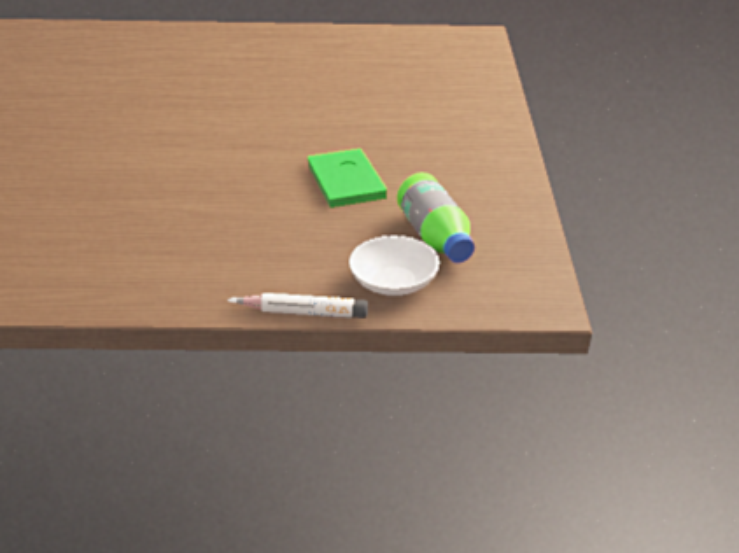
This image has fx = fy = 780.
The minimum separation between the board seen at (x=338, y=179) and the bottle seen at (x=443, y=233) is 4.1 cm.
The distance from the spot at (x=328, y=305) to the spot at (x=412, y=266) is 11.4 cm.
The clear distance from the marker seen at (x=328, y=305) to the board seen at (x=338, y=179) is 18.4 cm.
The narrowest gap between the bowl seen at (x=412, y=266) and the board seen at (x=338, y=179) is 11.4 cm.
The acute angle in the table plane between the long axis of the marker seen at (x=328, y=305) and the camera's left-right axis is 7 degrees.
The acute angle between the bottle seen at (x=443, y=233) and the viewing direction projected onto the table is 19 degrees.
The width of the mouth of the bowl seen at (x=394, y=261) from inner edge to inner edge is 8.7 cm.
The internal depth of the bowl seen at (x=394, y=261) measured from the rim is 2.3 cm.
